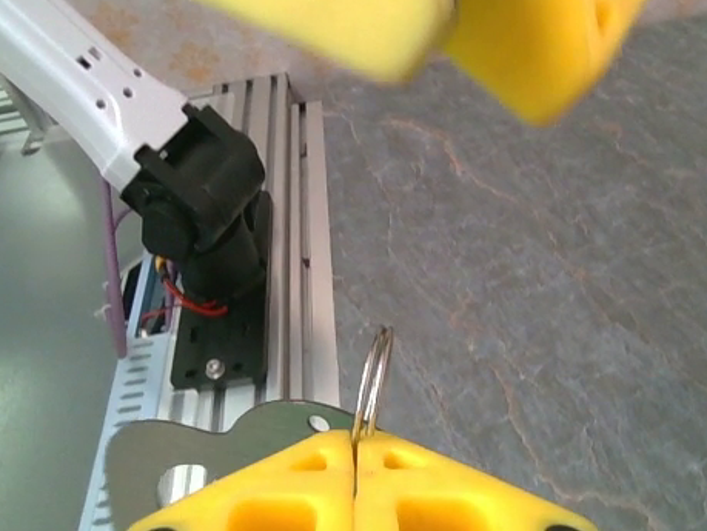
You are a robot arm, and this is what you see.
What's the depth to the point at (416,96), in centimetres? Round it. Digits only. 63
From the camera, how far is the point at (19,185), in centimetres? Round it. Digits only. 64
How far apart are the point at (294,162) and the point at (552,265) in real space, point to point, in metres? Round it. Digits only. 0.27
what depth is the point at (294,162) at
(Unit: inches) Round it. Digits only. 24
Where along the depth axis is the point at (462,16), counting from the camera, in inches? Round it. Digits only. 4
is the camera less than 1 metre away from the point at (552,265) Yes
